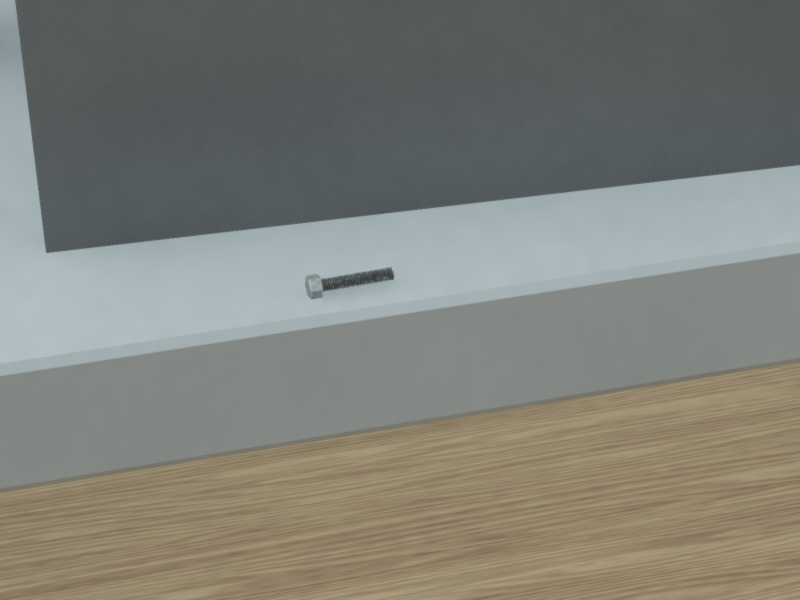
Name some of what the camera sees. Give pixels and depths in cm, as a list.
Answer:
- bolt [345, 281]: 55.9 cm

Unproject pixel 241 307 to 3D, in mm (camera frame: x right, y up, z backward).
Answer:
(-35, -2, -556)

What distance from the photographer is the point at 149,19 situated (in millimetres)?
583

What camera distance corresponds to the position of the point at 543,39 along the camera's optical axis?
600mm

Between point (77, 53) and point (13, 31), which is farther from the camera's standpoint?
point (13, 31)

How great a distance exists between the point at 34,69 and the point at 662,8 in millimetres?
148

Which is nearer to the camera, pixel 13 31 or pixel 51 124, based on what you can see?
pixel 51 124

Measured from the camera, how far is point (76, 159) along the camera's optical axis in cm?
59.1

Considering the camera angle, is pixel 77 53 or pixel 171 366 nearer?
pixel 171 366

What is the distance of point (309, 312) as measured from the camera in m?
0.55

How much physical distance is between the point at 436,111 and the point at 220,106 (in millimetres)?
51

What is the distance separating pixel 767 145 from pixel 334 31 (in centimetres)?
11.1

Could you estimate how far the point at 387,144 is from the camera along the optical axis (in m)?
0.60

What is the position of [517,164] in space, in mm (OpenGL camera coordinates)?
(28, 33, -610)

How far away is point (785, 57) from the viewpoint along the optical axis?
2.008 ft

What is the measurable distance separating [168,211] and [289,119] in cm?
3.6

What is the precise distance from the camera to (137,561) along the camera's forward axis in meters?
1.89

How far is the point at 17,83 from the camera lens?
739 millimetres
